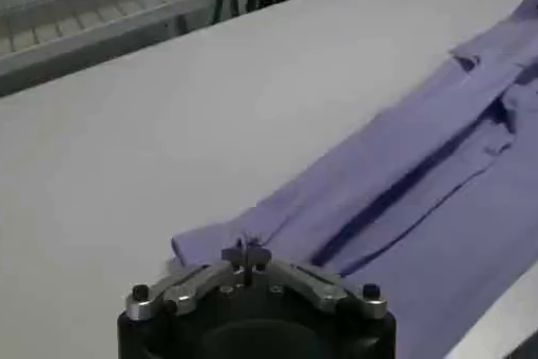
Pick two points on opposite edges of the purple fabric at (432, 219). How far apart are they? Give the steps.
True span ≈ 18.5 cm
Endpoints: (368, 124), (490, 303)
Span in pixels = √((490 - 368)² + (303 - 124)²) = 217 px
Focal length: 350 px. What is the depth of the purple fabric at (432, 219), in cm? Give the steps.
Distance from the camera = focal length × true span / span in pixels = 350 × 18.5 / 217 = 29.8 cm
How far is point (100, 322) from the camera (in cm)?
26.0
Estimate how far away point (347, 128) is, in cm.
38.3
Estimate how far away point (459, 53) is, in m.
0.438
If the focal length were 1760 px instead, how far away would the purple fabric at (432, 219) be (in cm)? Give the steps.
Distance from the camera = focal length × true span / span in pixels = 1760 × 18.5 / 217 = 150.0 cm
